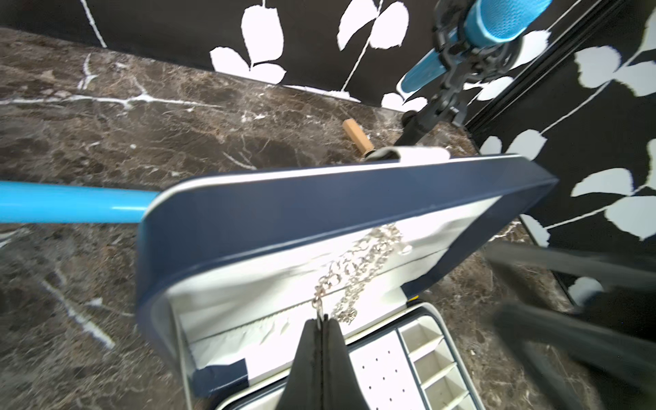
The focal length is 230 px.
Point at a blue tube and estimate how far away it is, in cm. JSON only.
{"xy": [92, 202], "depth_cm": 21.8}
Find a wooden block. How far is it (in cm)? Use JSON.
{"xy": [352, 128], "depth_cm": 45.0}
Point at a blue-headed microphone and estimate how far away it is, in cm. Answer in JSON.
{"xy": [497, 20], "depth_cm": 19.1}
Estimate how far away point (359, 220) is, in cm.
7.7
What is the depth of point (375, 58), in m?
0.484
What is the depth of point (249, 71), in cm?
45.3
